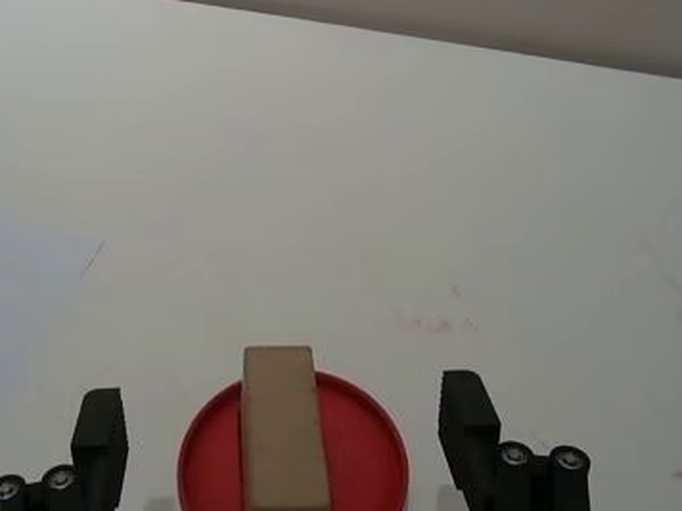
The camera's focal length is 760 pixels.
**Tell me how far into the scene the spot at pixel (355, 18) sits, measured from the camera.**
Around 41.0 centimetres.

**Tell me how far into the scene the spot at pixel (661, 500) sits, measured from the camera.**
Around 22.4 centimetres.

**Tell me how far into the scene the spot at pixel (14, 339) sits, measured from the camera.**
Around 24.7 centimetres.

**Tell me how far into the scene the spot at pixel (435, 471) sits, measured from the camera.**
Around 22.5 centimetres.

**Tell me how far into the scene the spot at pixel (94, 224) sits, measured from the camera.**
Around 28.9 centimetres.

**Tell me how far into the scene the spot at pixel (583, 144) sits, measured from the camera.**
Around 34.0 centimetres.

